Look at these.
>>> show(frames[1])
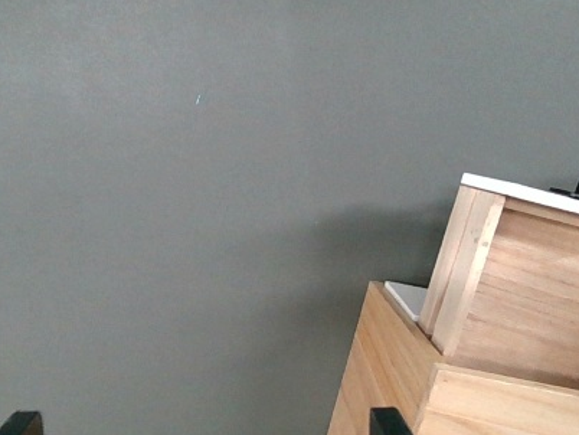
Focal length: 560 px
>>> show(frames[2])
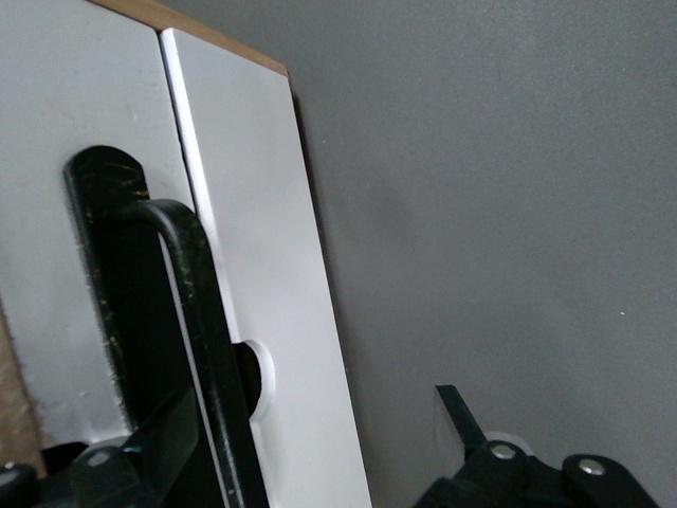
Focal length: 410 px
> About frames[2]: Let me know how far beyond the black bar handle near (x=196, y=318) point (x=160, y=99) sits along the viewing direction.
Point (x=160, y=99) is farther by 3.7 cm.
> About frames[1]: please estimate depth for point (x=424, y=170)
It's 57.3 cm away.
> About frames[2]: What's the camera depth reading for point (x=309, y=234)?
The depth is 26.6 cm.
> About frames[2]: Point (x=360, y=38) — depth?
Approximately 25.5 cm.
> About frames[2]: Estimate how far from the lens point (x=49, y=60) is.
That's 12.8 cm.
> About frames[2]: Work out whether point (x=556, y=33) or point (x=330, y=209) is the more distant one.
Point (x=330, y=209) sits farther back.
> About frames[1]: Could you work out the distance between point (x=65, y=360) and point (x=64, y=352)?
It comes to 1.0 cm.
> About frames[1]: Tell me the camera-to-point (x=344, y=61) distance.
I'd say 54.5 cm.
